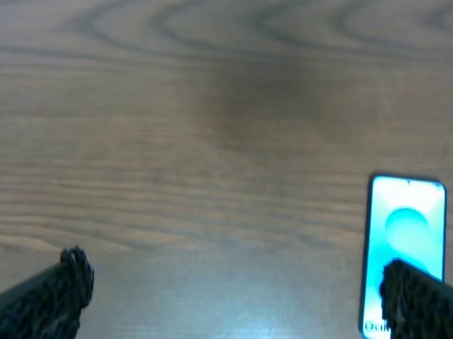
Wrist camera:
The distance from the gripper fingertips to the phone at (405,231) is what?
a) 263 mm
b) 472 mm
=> a) 263 mm
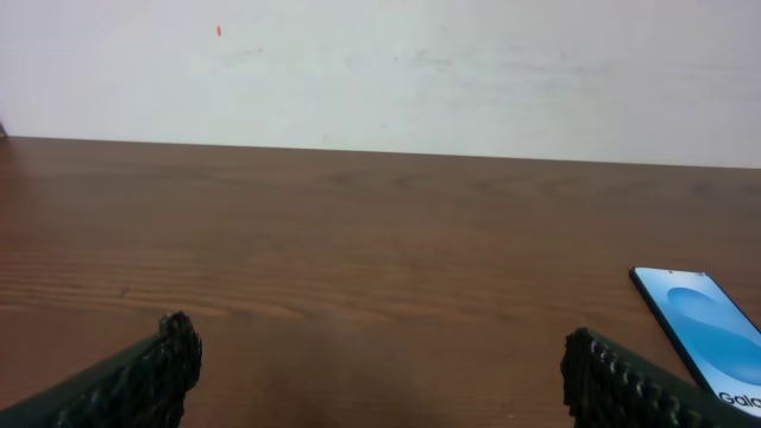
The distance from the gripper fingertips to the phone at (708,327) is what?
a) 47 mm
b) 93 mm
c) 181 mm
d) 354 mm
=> d) 354 mm
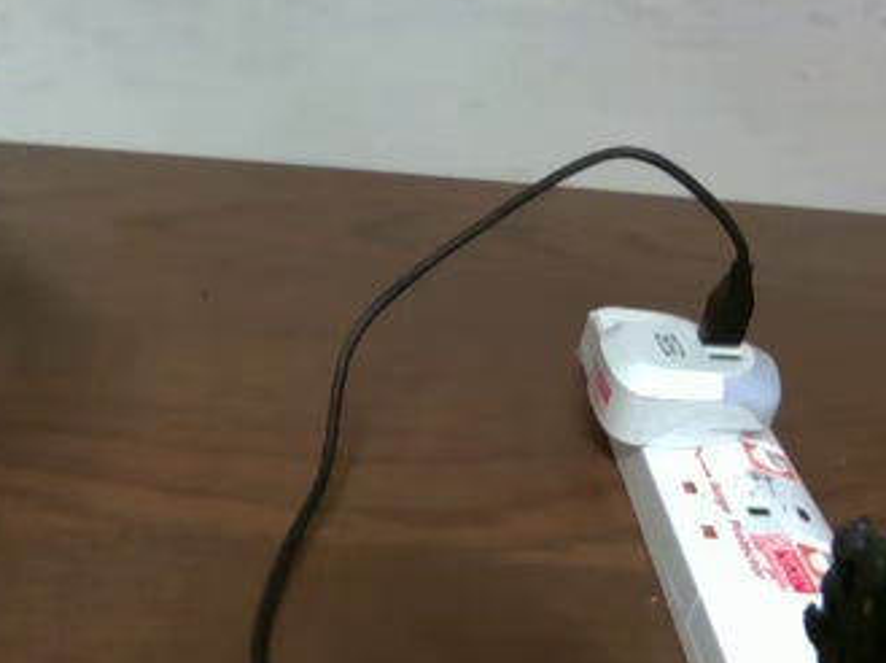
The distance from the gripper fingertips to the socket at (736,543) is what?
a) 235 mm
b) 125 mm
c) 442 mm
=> a) 235 mm
